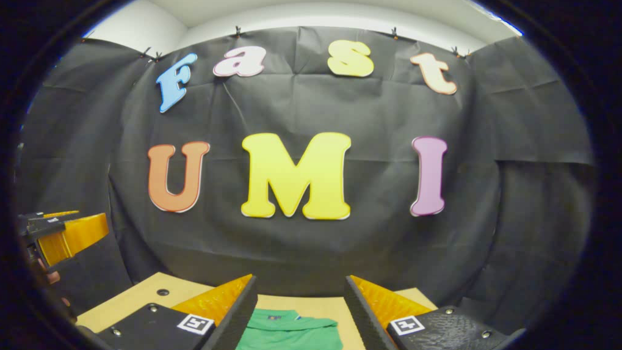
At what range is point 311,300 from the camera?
1.829ft

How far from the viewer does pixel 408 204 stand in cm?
58.6

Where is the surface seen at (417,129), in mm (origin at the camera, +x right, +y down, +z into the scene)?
(402, -204, 642)

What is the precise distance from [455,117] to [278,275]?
1.002 meters

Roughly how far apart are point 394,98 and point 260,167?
0.588 m

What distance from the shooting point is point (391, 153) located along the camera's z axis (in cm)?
62.3

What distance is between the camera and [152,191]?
1.869ft

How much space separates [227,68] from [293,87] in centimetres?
32.4

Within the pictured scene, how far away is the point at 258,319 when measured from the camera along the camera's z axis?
413 mm

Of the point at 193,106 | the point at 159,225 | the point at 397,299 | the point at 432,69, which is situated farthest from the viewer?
the point at 432,69

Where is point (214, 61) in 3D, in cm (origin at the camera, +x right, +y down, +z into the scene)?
(-42.4, -60.3, 67.1)

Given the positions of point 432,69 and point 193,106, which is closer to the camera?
point 193,106

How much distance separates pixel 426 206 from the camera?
582 millimetres

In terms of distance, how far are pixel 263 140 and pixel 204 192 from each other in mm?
284

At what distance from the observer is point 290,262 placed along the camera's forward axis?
0.574 metres

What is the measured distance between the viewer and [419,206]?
58.2 cm

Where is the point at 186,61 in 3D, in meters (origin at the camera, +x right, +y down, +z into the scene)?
(-0.601, -0.668, 0.666)

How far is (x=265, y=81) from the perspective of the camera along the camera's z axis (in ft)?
2.195

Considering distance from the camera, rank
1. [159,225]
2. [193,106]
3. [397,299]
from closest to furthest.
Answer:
[397,299]
[159,225]
[193,106]

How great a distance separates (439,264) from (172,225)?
1.042 meters

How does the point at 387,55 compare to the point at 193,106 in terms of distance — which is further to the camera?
the point at 387,55

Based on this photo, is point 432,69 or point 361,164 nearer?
point 361,164

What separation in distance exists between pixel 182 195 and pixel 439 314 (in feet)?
2.425
